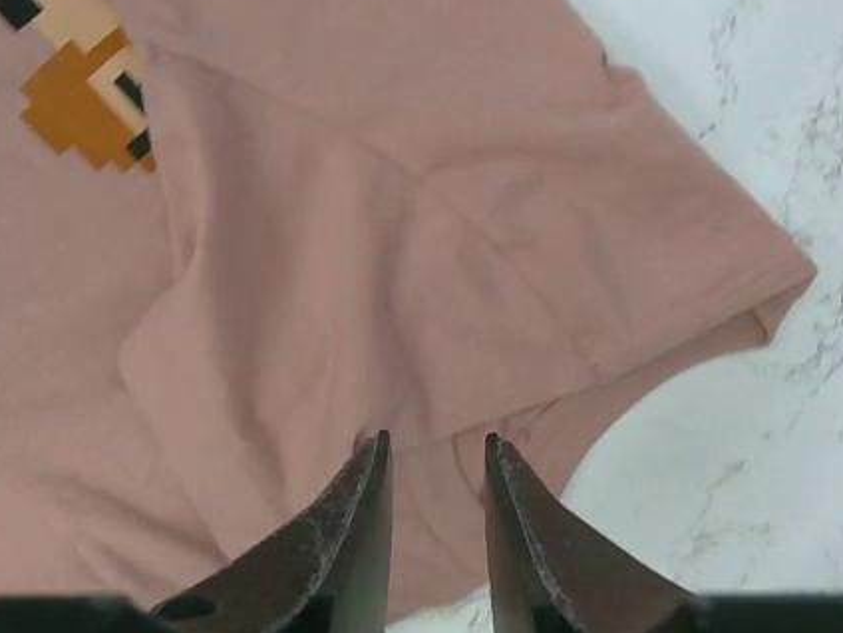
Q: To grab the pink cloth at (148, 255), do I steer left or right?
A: With respect to the fingers, the pink cloth at (148, 255) is located on the left.
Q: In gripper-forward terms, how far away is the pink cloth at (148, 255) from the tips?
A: The remaining forward travel before the fingers are even with the pink cloth at (148, 255) is 5.7 in.
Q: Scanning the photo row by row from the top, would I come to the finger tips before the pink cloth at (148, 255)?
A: No.
